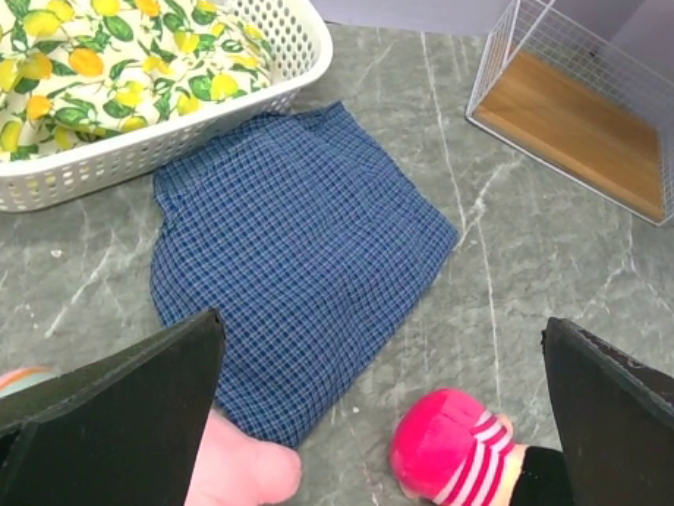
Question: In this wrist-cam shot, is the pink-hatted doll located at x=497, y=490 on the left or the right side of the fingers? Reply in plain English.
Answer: In this image, the pink-hatted doll located at x=497, y=490 sits on the gripper's right.

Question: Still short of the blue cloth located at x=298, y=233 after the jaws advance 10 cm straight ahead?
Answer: Yes

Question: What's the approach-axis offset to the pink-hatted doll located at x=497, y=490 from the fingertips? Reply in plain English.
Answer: In the pointing direction, the distance still to close between the jaws and the pink-hatted doll located at x=497, y=490 is 2.1 in.

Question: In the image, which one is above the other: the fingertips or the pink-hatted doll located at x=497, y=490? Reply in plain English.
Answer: In the image, the fingertips are above the pink-hatted doll located at x=497, y=490.

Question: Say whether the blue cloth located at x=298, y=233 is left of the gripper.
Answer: Yes

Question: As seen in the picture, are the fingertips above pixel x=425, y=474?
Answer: Yes.

